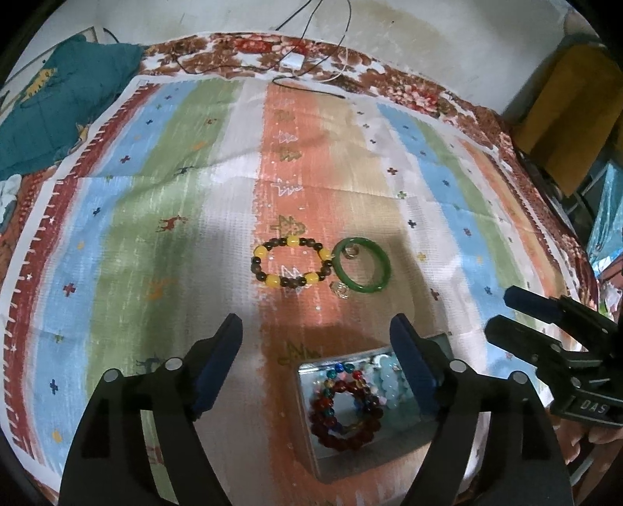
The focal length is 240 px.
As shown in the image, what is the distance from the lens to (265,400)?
0.589ft

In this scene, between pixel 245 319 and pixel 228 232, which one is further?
pixel 228 232

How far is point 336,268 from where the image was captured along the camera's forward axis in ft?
0.878

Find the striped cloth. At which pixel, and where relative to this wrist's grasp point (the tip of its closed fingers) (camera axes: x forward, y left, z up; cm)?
(164, 218), offset (10.9, 17.9, 8.1)

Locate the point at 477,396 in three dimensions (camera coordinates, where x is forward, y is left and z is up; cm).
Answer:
(5.4, -5.2, -4.5)

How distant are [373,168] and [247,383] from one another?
37.4 cm

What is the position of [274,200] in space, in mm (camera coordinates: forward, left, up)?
(298, 53, 73)

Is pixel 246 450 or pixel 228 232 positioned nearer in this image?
pixel 246 450

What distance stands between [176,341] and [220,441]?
0.097m

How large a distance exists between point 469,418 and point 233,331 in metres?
0.102

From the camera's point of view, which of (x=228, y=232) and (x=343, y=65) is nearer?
(x=228, y=232)

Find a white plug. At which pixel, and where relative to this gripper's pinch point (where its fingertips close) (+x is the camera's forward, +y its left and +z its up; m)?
(294,62), offset (0.453, 0.068, 0.663)

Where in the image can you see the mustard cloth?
(576, 113)

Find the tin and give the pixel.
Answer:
[312,440]

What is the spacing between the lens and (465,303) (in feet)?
0.966

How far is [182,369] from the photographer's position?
6.9 centimetres

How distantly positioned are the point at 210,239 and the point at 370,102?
599mm

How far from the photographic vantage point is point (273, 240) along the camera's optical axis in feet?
0.872

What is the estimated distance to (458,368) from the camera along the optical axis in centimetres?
6.9

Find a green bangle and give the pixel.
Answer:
[364, 265]

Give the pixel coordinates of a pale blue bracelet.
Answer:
(389, 382)

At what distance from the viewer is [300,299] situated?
0.783 feet

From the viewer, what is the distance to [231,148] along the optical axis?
1.069 feet
